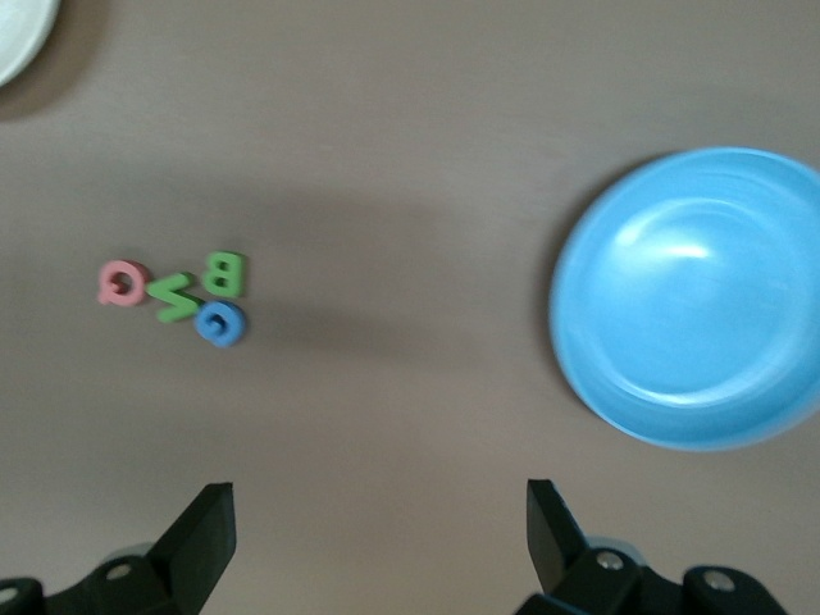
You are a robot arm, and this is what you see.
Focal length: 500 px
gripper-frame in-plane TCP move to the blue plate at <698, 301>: Right by 21 cm / up by 4 cm.
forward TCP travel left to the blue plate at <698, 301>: 18 cm.
